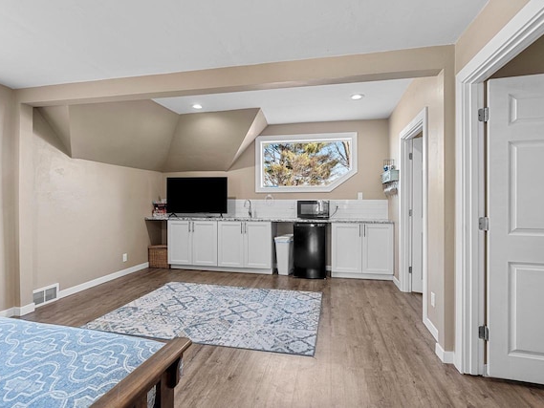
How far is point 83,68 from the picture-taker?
2.61 meters

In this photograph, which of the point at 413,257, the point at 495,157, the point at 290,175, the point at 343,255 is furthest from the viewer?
the point at 290,175

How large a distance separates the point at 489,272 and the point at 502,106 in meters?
1.12

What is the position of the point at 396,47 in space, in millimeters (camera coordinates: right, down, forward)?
(974, -1226, 2217)

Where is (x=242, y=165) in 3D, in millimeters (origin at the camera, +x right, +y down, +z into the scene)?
(-535, -698, 5232)

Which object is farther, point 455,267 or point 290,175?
point 290,175

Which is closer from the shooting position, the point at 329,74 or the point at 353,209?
the point at 329,74

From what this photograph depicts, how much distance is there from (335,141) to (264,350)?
3645 millimetres

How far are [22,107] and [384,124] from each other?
4763mm

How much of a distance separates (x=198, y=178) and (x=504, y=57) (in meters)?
4.48

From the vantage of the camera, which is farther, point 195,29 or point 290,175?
point 290,175

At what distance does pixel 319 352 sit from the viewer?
227 centimetres

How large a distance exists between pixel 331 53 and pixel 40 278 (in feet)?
13.0

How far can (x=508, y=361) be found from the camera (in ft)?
6.17

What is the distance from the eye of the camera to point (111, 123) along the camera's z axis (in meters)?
3.81

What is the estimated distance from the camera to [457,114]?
6.72 feet

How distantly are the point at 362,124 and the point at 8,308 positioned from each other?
17.0ft

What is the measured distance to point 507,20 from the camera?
4.98 ft

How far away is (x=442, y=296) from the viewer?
7.16ft

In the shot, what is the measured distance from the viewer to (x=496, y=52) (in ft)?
5.23

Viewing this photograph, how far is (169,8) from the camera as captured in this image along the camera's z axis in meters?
1.80

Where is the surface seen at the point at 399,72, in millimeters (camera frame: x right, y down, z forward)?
(1019, -1055, 2266)

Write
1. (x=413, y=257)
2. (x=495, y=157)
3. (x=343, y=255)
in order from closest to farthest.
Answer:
(x=495, y=157) → (x=413, y=257) → (x=343, y=255)
